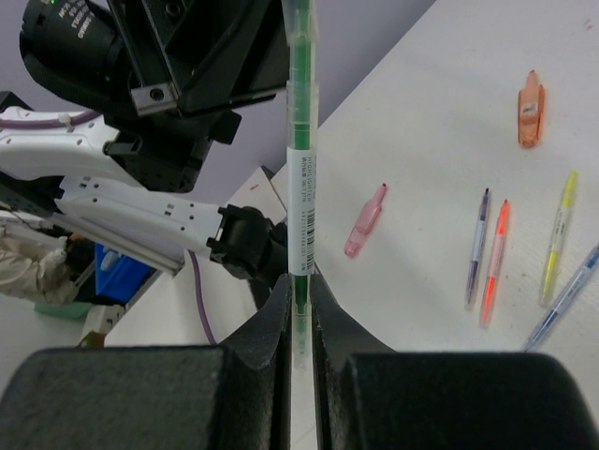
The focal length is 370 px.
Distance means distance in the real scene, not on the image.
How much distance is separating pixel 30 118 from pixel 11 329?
103.66 inches

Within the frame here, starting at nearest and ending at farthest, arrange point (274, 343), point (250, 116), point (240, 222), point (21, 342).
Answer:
point (274, 343) → point (240, 222) → point (250, 116) → point (21, 342)

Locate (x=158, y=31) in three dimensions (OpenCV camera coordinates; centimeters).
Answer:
(-6.1, -8.2, 15.0)

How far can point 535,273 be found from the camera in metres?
0.354

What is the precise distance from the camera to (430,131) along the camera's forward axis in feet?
1.733

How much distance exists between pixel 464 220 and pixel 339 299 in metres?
0.189

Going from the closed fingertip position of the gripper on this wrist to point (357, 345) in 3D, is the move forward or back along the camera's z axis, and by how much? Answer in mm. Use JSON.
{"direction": "back", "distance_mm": 67}

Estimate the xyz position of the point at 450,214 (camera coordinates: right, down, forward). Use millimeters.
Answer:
(174, -20, 445)

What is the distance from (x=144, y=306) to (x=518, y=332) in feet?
2.589

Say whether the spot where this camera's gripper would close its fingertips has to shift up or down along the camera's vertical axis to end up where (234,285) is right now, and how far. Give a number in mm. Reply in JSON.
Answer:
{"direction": "down", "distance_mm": 81}

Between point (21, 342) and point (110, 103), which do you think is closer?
point (110, 103)

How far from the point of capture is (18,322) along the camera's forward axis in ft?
7.768

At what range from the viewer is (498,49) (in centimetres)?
51.3

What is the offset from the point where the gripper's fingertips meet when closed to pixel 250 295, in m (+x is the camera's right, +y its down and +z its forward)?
(-0.094, 0.092, 0.474)

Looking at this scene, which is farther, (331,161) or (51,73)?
(331,161)

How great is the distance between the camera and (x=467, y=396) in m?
0.032

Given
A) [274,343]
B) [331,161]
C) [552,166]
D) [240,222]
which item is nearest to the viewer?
[274,343]

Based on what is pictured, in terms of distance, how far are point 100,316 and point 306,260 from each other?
2.870 metres

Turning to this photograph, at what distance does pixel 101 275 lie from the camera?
1.082 metres

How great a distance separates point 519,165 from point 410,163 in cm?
14.7

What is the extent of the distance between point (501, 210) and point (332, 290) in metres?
0.235

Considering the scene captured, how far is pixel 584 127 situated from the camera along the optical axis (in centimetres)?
38.5

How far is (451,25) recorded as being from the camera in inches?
23.74

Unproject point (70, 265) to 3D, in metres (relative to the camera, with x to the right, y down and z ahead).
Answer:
(-0.919, 0.136, 1.417)

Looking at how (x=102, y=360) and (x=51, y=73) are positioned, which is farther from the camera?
(x=51, y=73)

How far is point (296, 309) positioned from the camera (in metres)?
0.134

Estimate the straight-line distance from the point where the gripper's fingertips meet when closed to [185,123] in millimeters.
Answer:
159
